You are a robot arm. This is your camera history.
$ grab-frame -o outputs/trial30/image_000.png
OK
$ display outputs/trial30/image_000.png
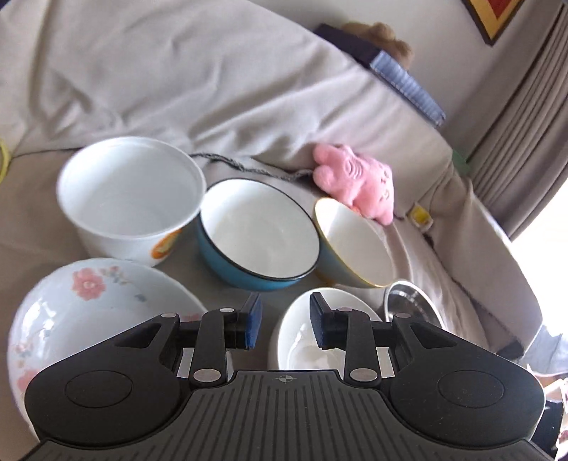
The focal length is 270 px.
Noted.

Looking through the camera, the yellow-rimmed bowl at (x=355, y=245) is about 414 mm away.
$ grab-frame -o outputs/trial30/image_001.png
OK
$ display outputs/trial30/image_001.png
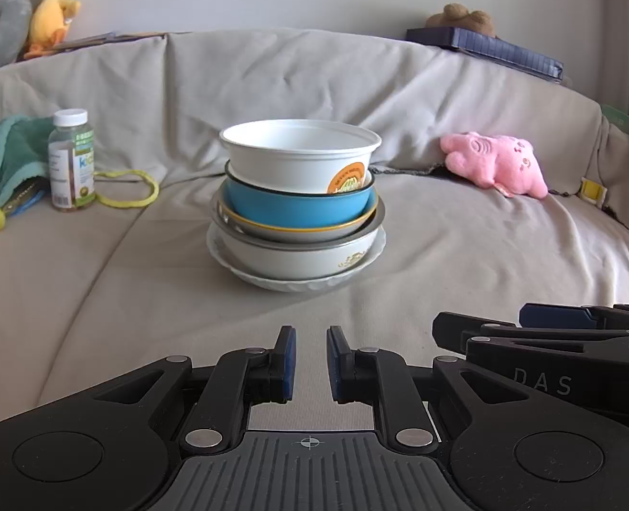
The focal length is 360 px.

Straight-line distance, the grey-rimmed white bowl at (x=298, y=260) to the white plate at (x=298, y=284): 25 mm.
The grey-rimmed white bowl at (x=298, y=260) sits 301 mm from the camera.
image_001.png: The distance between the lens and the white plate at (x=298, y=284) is 313 mm.
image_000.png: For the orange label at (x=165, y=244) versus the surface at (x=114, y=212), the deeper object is the surface at (x=114, y=212).
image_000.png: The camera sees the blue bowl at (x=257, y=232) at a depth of 333 mm.
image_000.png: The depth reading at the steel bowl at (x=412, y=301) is 388 mm.
